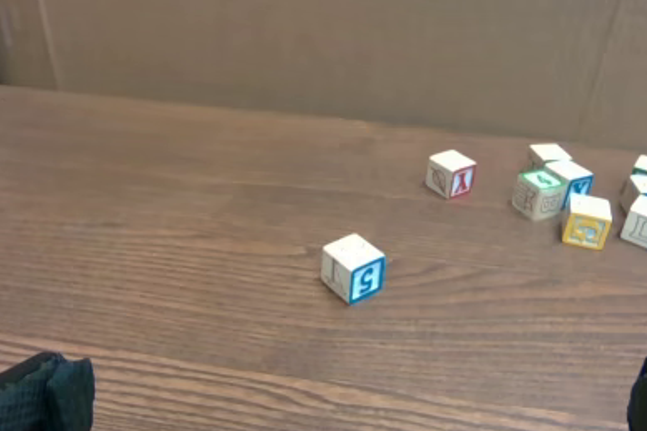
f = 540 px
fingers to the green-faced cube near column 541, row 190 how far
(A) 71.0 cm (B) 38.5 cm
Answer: (B)
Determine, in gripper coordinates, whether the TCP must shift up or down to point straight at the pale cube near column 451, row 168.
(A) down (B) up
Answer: (A)
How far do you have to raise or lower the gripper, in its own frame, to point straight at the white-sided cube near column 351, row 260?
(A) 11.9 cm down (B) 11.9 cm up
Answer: (A)
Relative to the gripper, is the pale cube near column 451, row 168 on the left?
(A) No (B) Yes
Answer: (A)
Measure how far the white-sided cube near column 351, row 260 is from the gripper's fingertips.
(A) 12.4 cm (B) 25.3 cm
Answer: (B)
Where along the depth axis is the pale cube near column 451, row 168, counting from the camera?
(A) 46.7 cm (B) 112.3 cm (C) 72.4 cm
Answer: (A)
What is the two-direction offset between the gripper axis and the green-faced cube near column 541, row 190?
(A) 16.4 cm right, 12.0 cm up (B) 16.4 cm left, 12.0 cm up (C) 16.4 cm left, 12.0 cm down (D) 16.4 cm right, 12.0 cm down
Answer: (D)
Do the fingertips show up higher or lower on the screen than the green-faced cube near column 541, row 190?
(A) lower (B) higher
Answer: (A)
